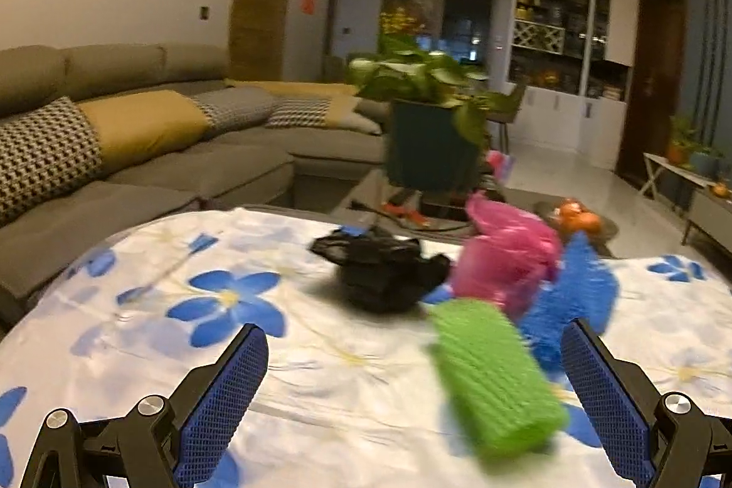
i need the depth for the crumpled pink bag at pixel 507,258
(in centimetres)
30.3 cm
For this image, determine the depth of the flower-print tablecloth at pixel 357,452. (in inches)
7.1 in
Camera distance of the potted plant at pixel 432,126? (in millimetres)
608 mm
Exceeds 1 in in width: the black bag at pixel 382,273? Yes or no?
yes
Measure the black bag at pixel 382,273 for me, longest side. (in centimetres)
10.7 cm
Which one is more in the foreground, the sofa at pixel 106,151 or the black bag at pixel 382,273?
the black bag
